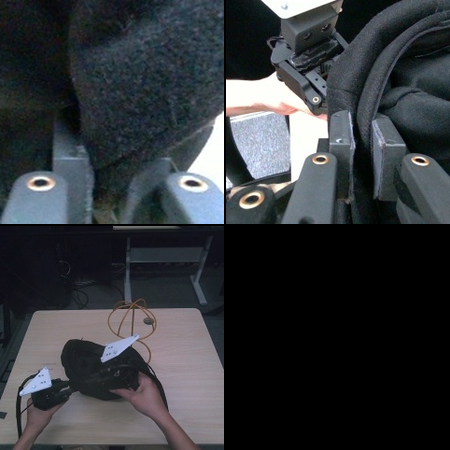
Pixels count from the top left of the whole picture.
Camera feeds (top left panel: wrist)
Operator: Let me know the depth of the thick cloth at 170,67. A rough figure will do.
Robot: Roughly 66 millimetres.
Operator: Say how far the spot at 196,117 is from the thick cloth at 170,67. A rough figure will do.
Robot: About 13 millimetres, straight-line.
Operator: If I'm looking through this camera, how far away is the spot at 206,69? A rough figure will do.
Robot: Close to 67 millimetres.
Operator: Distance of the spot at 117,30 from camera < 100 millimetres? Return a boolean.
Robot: true
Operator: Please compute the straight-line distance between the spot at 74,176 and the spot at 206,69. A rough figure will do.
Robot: My estimate is 38 millimetres.
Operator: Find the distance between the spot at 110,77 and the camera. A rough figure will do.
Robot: Roughly 70 millimetres from the viewpoint.
